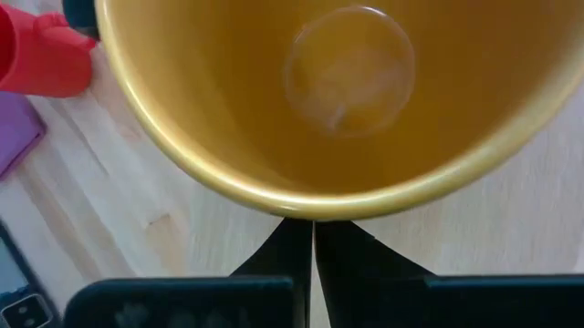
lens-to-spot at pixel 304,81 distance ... 14.1 cm
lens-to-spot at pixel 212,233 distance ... 17.5 cm
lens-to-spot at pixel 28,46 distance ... 28.0 cm
